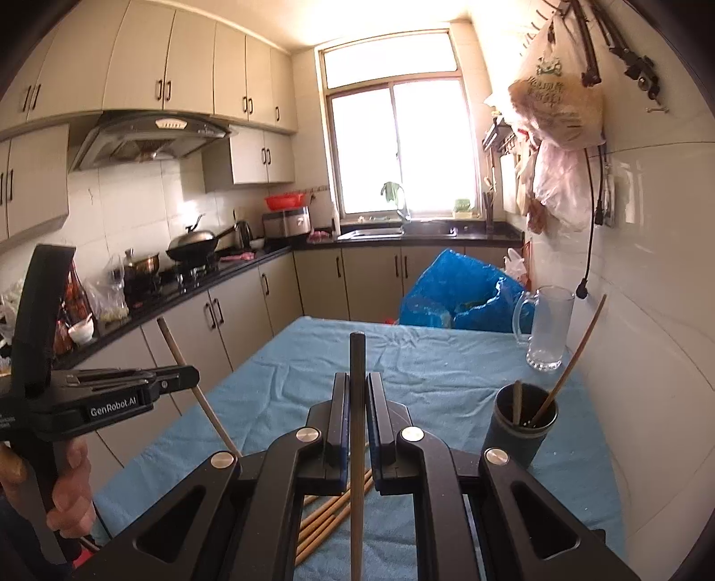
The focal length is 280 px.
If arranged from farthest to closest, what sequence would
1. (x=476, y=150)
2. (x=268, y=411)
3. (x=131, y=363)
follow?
(x=476, y=150)
(x=131, y=363)
(x=268, y=411)

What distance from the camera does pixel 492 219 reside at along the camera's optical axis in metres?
1.639

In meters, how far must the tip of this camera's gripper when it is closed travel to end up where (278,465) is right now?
0.070

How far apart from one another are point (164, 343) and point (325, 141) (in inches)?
73.23

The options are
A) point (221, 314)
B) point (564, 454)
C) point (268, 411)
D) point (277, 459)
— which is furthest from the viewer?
point (221, 314)

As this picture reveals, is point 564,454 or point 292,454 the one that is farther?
point 564,454

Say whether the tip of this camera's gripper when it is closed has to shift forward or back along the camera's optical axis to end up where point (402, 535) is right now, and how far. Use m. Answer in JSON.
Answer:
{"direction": "forward", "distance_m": 0.087}

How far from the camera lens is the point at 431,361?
519 millimetres

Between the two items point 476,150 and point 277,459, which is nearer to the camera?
point 277,459

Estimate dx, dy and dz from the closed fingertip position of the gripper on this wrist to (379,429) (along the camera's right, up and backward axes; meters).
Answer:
(0.007, -0.001, 0.049)

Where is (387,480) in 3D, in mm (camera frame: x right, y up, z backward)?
(10, -46, -64)

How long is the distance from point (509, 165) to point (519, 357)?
4.347 ft

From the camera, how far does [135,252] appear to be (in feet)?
3.822

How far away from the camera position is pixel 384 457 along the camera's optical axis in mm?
70

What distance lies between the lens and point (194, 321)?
1.070m

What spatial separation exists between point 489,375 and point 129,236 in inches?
67.81

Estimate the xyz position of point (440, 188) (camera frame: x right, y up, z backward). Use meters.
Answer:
(0.664, 0.911, -1.847)

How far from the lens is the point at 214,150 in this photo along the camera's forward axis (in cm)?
143.8

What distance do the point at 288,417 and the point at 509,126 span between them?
4.949ft

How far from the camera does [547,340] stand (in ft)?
1.373

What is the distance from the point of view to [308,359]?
22.48 inches

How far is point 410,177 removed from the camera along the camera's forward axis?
6.240 feet

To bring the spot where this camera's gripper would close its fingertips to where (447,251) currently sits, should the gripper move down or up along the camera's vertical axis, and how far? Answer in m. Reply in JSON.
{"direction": "up", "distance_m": 0.223}

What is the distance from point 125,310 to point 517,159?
1.934 metres

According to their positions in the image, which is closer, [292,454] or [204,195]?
[292,454]

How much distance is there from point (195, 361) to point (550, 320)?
1279 millimetres

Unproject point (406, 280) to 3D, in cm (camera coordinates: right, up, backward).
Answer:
(31.4, 17.3, -157.6)
